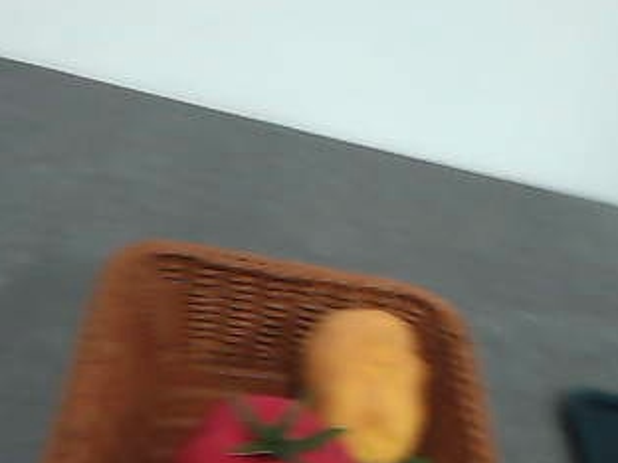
distance between the basket near column 141, row 428 and point column 42, row 390: 6.1 centimeters
real distance point column 264, row 295 to point column 385, row 329: 7.3 centimeters
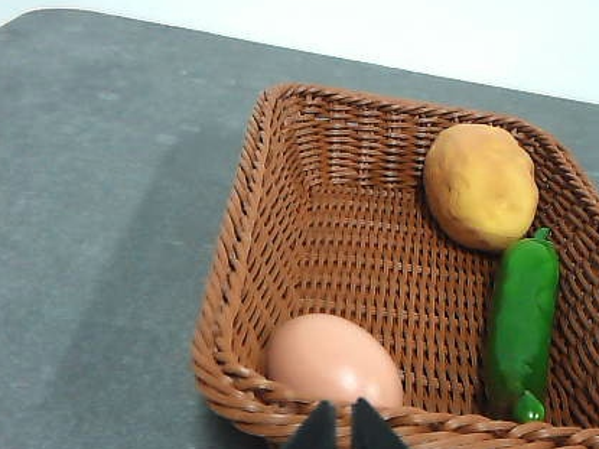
distance between the basket near column 248, row 247 and point column 137, row 74: 36.3 centimeters
real distance point column 10, row 350 to point column 93, row 387: 4.1 centimeters
